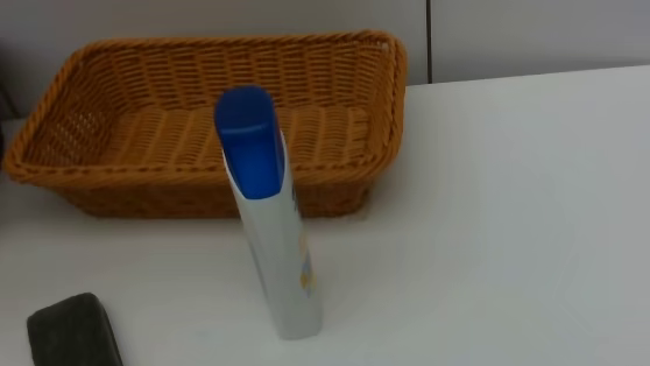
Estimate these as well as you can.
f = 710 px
For a viewer looking at a mirror reflection of this photo, which item sits on the left-hand side, the white bottle @ <270, 211> or the eraser? Answer in JSON.
Answer: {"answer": "the white bottle"}
Which side edge of the image does the white bottle @ <270, 211> manage to be nearer to than the eraser, left or right? Answer in JSON.
Answer: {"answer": "right"}
Which side of the photo, top or bottom, should a crop start from so that the eraser disappears before the white bottle @ <270, 211>? Answer in JSON.
Answer: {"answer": "bottom"}
